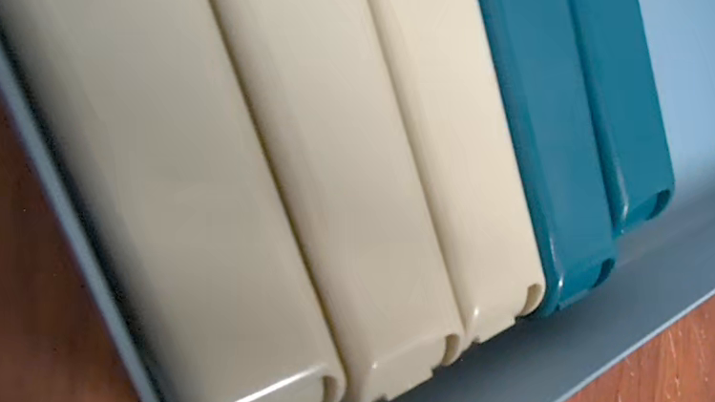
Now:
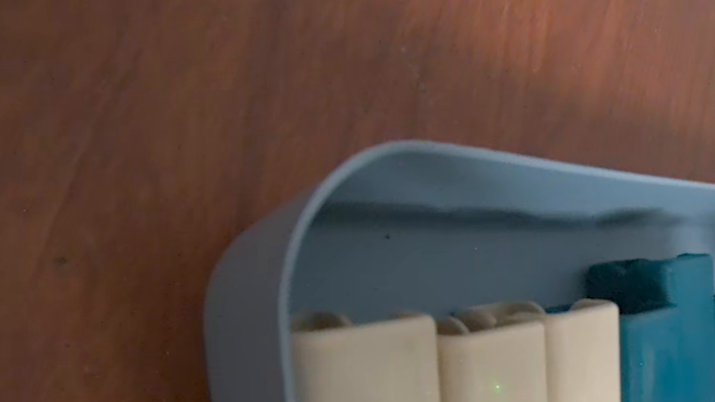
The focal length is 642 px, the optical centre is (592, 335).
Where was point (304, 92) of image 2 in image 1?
out of view
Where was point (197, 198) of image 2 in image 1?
out of view
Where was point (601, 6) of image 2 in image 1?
out of view
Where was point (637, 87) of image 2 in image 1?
out of view
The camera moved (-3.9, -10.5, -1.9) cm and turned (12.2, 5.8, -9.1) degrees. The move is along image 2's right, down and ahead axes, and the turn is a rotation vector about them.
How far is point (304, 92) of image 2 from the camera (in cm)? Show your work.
Match in image 1: out of view, so can't triangulate
Depth by eye ≈ 13.1 cm
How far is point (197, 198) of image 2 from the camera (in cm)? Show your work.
Match in image 1: out of view, so can't triangulate
Depth by eye ≈ 11.5 cm
